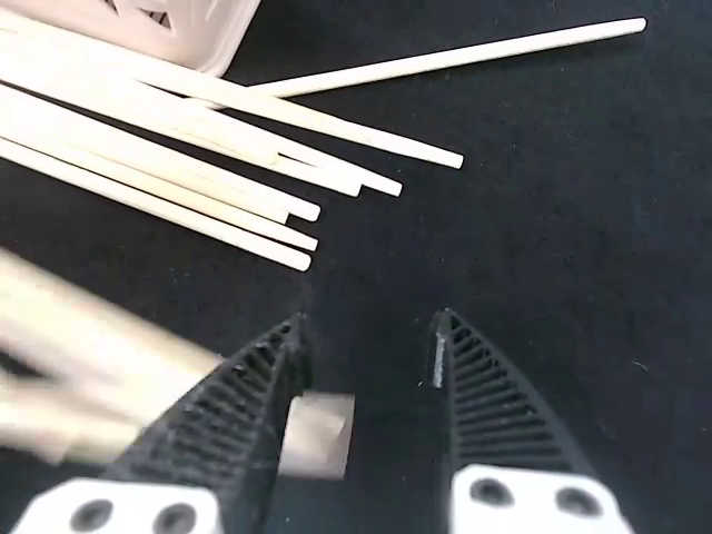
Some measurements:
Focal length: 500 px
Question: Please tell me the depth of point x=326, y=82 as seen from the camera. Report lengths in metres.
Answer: Close to 0.183 m.

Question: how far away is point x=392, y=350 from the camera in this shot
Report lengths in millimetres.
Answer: Depth: 167 mm.

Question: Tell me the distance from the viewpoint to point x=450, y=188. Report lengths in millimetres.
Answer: Approximately 183 mm.

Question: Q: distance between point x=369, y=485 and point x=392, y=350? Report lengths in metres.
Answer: The distance is about 0.042 m.

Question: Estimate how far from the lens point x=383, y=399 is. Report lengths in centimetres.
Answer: Around 16.4 cm.

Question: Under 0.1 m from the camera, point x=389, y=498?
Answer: Nope.

